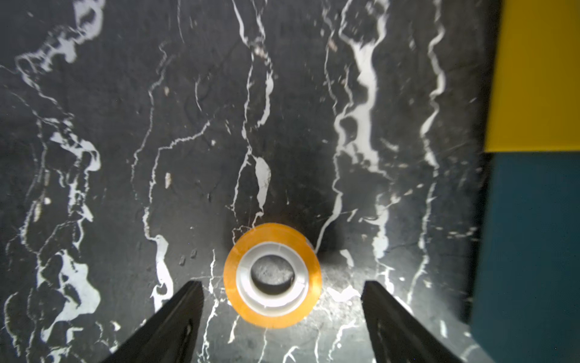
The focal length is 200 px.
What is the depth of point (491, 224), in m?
0.101
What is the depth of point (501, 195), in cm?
9.6
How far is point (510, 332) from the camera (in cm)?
9.1
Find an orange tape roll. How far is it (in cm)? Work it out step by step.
Pixel: (276, 312)
Edge pixels: (250, 229), (293, 324)
Span in the image = sqrt((293 - 250)^2 + (324 - 229)^2) = 104 px
Actual span ≈ 5.3 cm
Depth = focal length * actual span / span in the image = 200 * 5.3 / 104 = 10.2 cm
